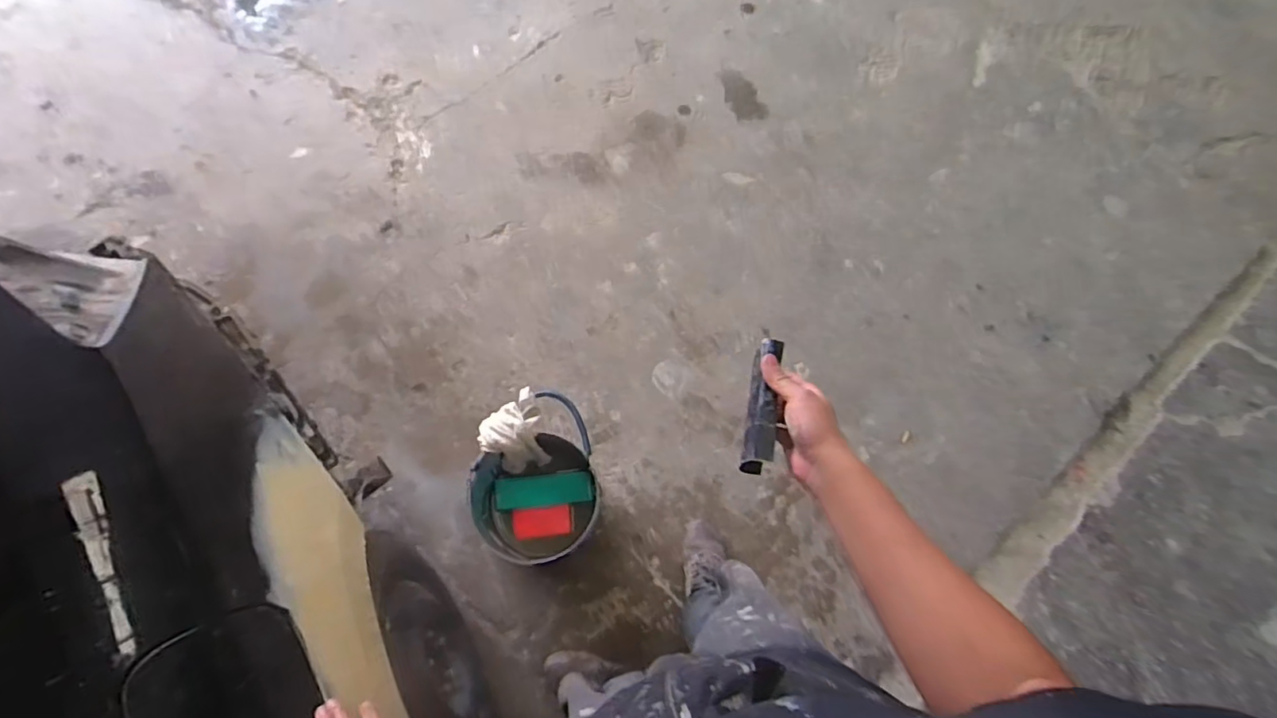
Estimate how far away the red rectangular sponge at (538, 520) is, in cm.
146.2
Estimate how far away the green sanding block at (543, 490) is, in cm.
145.5
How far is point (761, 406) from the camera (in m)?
0.65
